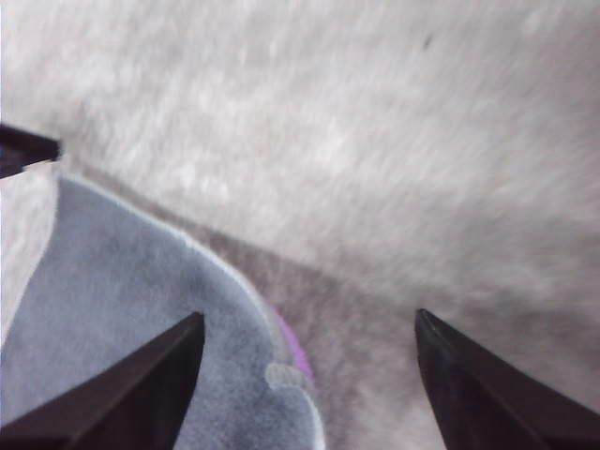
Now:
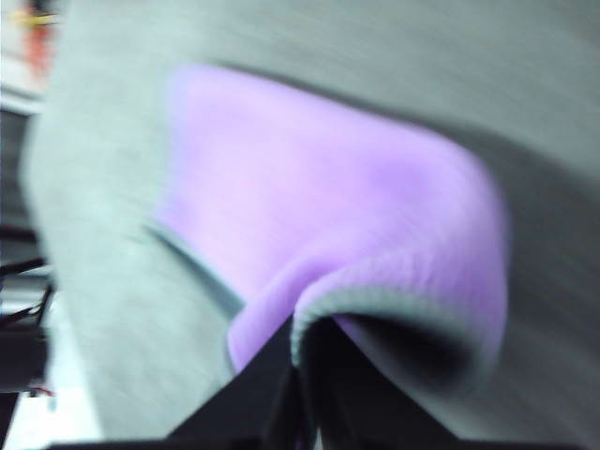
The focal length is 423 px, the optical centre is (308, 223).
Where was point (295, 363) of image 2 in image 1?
on the gripper
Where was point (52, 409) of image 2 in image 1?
out of view
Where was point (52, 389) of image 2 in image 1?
out of view
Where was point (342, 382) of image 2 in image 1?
on the gripper
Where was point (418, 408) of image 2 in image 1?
on the gripper
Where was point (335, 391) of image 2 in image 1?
on the gripper
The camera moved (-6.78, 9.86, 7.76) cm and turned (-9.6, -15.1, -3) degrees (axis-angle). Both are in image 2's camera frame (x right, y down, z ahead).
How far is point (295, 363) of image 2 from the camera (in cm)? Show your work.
Match in image 1: it moves with the camera, so can't triangulate
Depth ≈ 9.3 cm
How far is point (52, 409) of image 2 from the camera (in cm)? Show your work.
Match in image 1: out of view, so can't triangulate
Depth ≈ 42.1 cm
